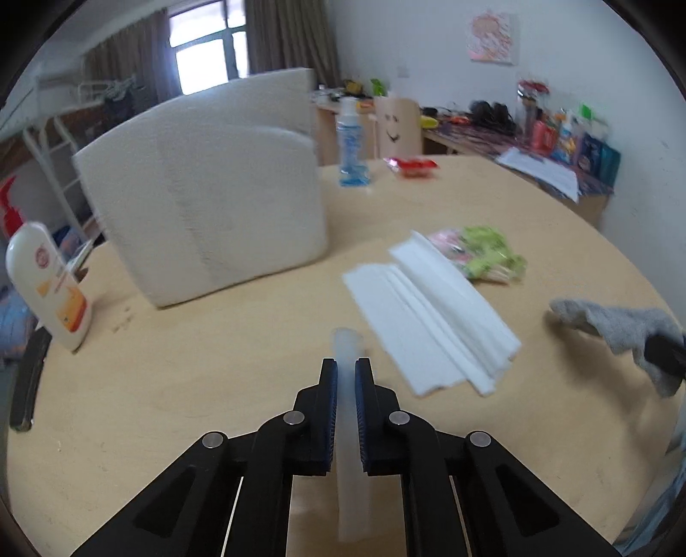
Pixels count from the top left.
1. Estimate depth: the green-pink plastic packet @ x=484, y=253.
189 mm
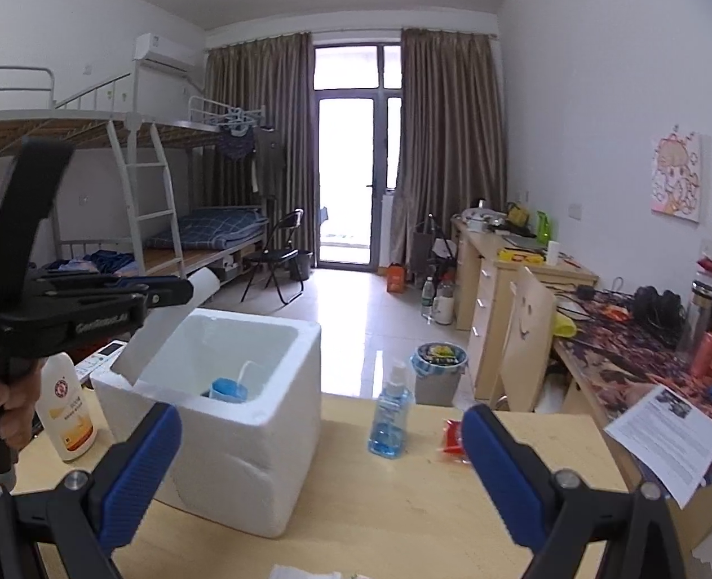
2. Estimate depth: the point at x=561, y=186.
1851 mm
